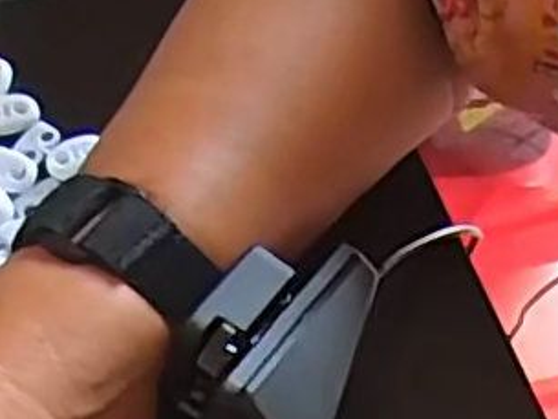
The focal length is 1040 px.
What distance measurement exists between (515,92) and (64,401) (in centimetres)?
15.9

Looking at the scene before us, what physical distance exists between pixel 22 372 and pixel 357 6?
142mm

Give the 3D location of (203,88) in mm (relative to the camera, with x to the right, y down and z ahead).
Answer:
(-20, -33, 284)

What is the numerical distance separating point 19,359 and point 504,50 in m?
0.15

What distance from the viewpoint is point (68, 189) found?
0.871ft

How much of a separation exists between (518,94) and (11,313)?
16.0 cm

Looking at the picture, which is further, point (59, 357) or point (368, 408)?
point (368, 408)

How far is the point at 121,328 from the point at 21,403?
30mm

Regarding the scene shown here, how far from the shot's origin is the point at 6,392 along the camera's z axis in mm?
229

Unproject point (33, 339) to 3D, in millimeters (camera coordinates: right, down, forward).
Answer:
(-56, 29, 237)

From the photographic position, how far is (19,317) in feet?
0.79

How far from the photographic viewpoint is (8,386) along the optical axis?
0.23m

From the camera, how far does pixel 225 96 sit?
283 mm

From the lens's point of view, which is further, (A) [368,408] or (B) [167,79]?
(A) [368,408]

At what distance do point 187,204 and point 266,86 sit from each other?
0.04m

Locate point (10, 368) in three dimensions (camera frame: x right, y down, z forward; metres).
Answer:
(-0.060, 0.035, 0.232)

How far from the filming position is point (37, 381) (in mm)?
233

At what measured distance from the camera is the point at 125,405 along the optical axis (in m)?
0.26

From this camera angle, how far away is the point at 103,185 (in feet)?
0.87

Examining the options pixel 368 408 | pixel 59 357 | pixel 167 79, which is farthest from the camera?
pixel 368 408

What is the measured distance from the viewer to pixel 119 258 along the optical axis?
25.1cm

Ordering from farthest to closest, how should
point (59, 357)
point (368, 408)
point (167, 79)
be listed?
point (368, 408), point (167, 79), point (59, 357)
